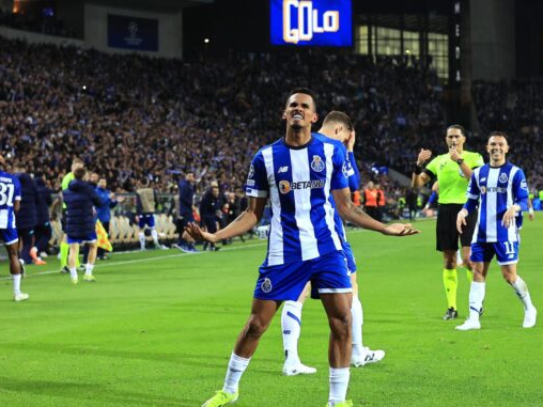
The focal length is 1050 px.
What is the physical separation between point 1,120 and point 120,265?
1900 cm

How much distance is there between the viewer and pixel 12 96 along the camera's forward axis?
154 feet

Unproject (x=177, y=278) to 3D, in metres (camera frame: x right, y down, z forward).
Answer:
(-1.87, 1.50, 21.09)

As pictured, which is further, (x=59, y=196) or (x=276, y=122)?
(x=276, y=122)

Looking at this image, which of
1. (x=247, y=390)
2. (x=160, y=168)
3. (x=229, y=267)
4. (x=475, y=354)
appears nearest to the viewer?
(x=247, y=390)

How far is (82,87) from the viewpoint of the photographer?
5510cm

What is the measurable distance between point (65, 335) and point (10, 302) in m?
4.35

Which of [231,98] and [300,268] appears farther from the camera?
[231,98]

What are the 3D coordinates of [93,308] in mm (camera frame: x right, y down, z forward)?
(-2631, 1549, 15625)

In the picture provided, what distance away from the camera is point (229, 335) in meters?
12.2

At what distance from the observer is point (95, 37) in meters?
65.5

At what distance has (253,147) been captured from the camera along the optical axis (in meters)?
61.6

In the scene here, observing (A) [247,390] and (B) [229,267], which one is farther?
(B) [229,267]

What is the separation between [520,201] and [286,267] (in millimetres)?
5830

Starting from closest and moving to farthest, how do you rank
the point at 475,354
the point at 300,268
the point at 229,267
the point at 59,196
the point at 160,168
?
the point at 300,268 < the point at 475,354 < the point at 229,267 < the point at 59,196 < the point at 160,168

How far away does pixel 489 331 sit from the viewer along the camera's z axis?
12151mm

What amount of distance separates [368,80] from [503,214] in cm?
6702

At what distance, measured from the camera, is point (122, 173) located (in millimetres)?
43442

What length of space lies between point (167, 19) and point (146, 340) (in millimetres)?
60634

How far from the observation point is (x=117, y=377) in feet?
31.0

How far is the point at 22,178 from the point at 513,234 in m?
13.0

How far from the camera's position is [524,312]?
13626 millimetres

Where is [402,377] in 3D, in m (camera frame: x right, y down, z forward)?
(1.15, 1.53, 9.20)
